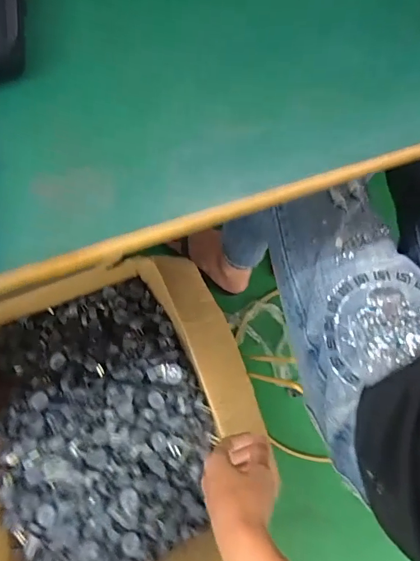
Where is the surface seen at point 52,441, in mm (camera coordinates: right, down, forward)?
(-264, 264, 707)

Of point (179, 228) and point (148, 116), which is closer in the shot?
point (179, 228)

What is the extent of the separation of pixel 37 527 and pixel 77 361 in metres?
0.257

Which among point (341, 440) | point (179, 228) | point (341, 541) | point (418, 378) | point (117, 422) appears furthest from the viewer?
point (341, 541)

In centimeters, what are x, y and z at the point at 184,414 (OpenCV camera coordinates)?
(-4.7, 21.7, 72.8)

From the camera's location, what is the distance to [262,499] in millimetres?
412

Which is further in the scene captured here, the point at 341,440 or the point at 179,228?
the point at 341,440

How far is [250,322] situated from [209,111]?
576mm

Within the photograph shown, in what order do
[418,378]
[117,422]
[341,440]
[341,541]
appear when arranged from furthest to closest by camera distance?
[341,541] > [117,422] > [341,440] > [418,378]

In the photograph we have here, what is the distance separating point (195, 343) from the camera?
0.719 meters

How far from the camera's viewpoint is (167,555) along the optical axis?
725 millimetres

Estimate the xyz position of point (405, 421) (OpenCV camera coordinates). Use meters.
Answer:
(0.143, 0.104, 0.355)

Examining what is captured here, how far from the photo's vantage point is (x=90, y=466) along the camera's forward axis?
0.689 m

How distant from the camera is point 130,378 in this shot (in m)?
0.753

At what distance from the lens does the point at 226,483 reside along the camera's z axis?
0.425 m

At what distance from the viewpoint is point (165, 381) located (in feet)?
2.429

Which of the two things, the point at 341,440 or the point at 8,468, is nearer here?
the point at 341,440

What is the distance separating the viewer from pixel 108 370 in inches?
29.75

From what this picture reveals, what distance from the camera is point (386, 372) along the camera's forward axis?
37.9 centimetres

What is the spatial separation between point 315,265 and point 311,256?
0.016 m

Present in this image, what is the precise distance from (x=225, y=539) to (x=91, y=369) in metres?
0.427

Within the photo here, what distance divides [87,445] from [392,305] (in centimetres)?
52.4
